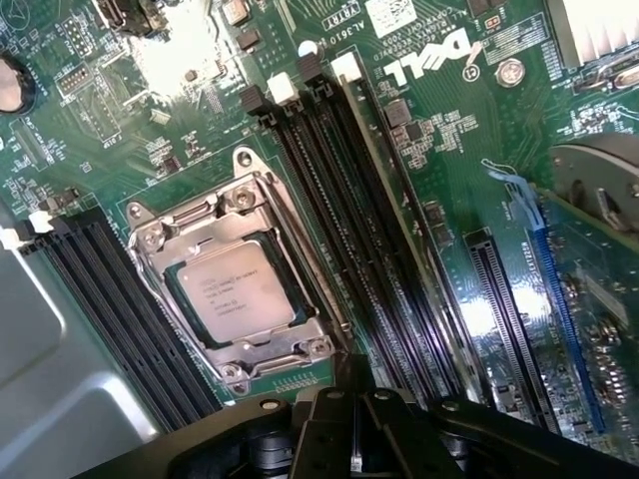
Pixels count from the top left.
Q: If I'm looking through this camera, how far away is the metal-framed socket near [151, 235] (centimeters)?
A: around 16.3 cm
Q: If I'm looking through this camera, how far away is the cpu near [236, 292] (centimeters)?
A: around 16.1 cm
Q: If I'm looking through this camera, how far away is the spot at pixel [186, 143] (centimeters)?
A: around 15.1 cm
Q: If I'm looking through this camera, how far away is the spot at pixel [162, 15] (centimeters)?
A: around 13.6 cm
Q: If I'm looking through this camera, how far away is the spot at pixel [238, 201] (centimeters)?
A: around 14.8 cm
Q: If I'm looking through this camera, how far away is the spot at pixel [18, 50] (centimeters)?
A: around 15.2 cm
